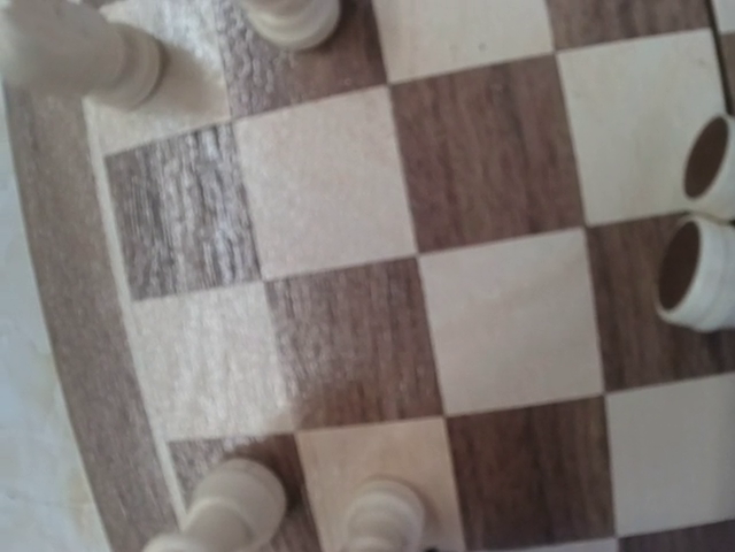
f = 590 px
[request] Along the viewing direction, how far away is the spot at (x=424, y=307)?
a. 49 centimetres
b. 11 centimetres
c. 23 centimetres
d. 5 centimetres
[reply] b.
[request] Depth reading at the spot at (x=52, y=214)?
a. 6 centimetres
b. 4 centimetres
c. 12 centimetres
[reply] c.
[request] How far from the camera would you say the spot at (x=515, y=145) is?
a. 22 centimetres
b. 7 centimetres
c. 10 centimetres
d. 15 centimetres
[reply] c.
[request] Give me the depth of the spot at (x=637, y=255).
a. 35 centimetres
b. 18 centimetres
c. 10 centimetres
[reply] c.
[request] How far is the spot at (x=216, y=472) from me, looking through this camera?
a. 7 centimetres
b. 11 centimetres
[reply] b.
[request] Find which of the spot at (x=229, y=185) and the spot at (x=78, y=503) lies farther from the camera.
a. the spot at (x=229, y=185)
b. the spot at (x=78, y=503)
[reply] b.
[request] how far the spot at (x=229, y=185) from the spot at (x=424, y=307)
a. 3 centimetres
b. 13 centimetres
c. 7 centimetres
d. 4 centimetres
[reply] d.
